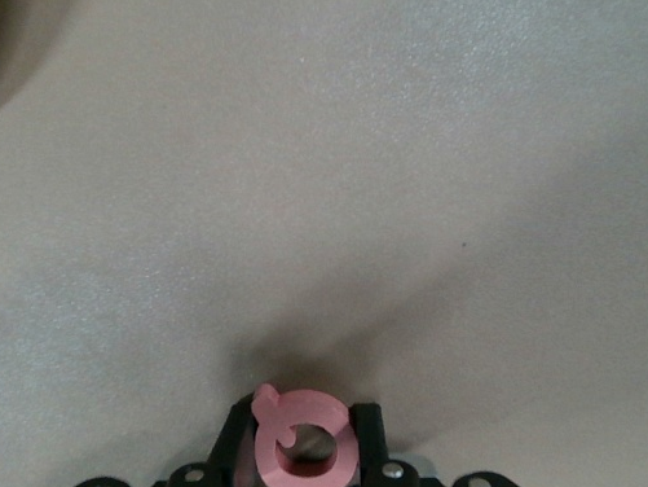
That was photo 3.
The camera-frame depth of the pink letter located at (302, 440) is 157 mm.
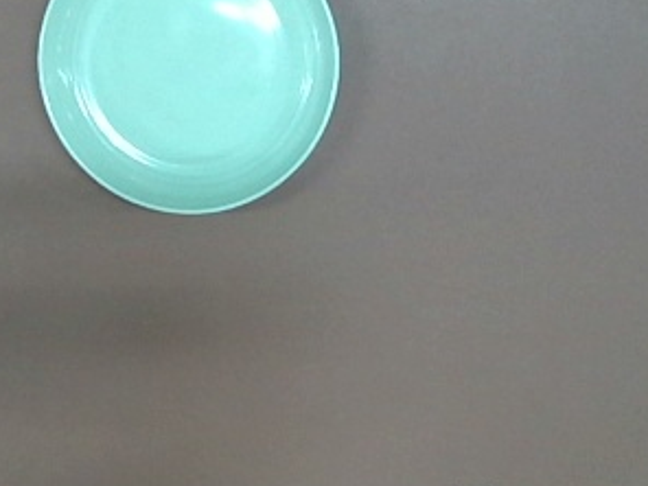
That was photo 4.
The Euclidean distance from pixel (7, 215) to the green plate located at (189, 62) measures 169 mm.
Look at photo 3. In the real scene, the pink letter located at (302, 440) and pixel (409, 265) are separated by 65 mm, point to point.
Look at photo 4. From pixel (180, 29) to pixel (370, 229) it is 190 mm.
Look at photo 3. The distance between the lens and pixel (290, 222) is 150 mm.
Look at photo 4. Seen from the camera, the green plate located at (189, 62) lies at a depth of 565 mm.
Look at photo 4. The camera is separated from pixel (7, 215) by 585 mm.
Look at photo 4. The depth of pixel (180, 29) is 560 mm.
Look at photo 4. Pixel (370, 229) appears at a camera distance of 598 mm.
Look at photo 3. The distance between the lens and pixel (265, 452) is 148 mm.
